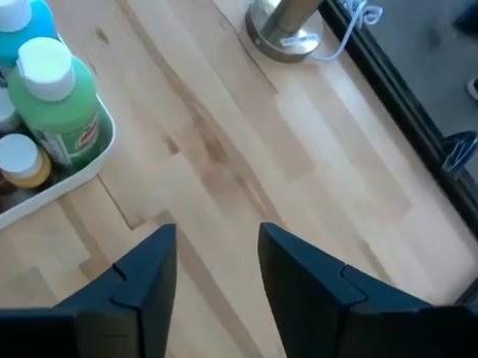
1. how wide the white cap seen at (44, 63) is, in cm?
2.6 cm
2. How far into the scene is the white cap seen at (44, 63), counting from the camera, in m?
0.173 m
